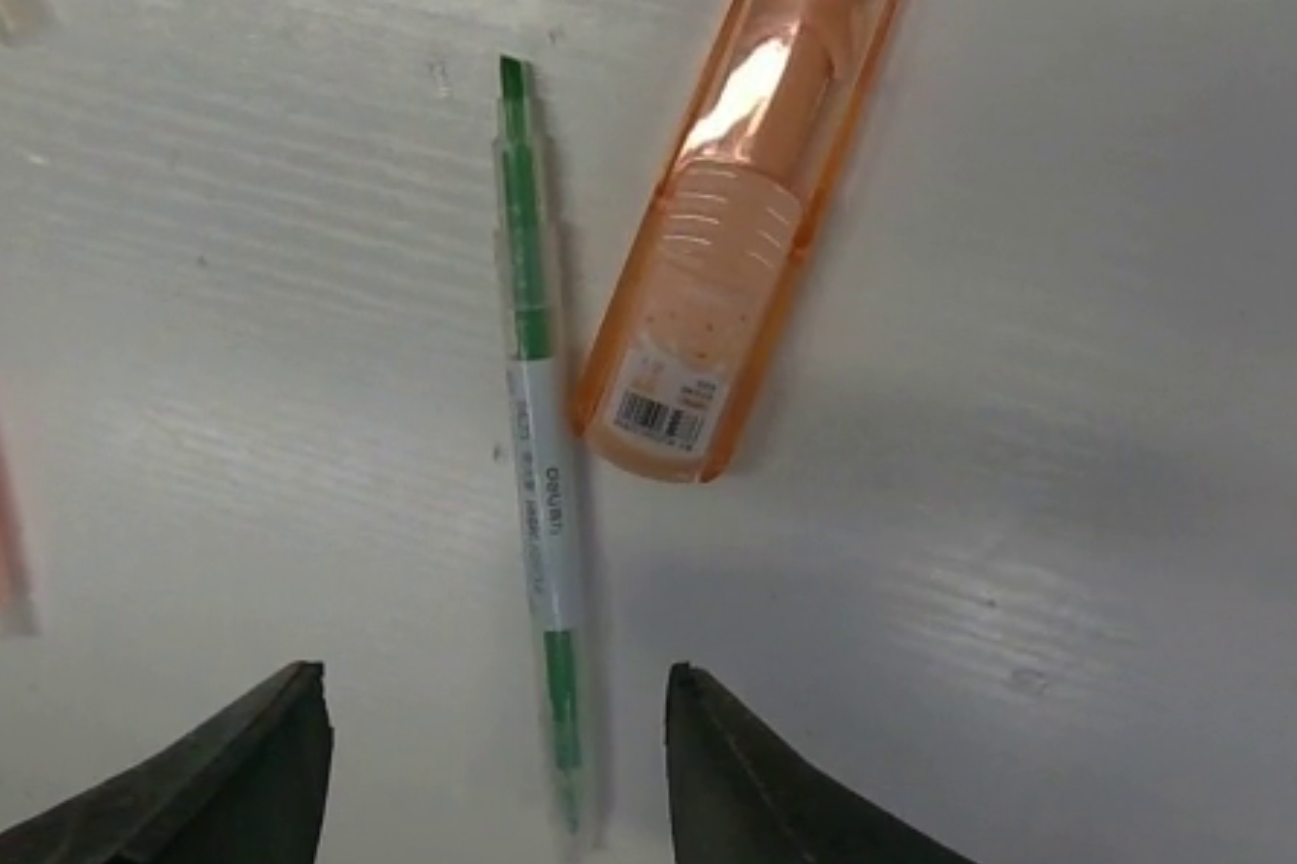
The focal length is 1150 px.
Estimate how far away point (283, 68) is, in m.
0.179
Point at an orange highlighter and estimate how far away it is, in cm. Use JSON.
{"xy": [681, 350], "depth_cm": 17.3}
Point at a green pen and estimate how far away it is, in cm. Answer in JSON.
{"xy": [527, 237], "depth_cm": 17.9}
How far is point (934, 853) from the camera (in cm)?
8.7
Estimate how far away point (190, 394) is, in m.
0.204
